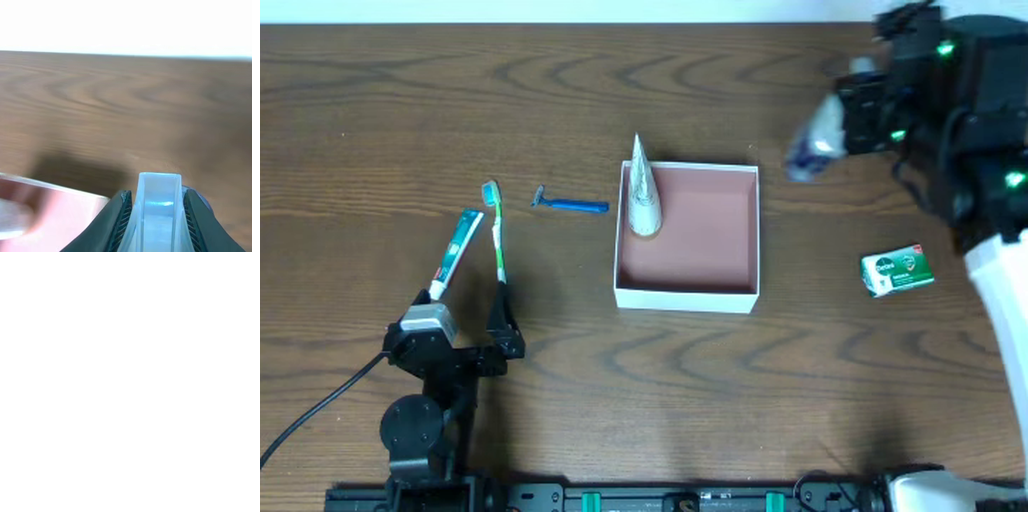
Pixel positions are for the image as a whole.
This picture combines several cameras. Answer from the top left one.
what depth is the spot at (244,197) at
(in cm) 34.4 centimeters
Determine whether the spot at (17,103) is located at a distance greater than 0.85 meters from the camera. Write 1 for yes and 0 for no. 0
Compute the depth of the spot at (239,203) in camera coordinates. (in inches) 13.5 inches
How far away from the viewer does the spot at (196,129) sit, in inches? 16.1 inches
